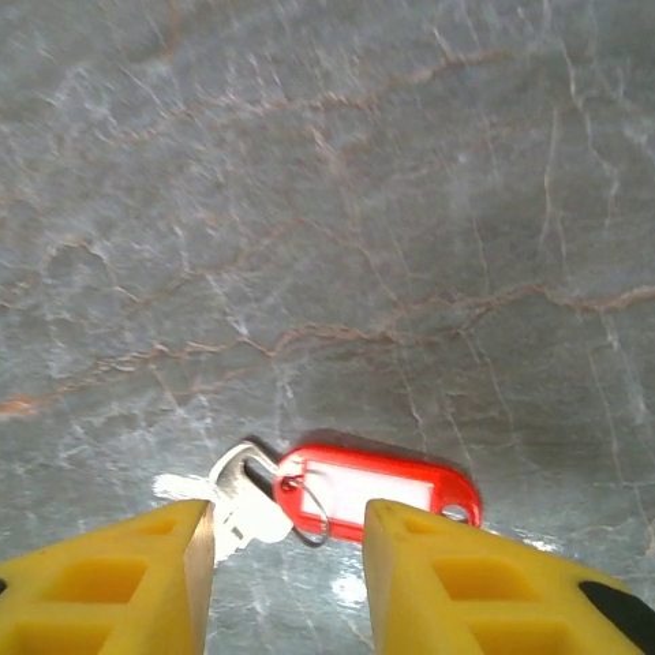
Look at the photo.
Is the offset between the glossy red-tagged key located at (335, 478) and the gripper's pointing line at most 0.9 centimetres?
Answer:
No.
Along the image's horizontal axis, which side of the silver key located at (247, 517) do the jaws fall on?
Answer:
Right.
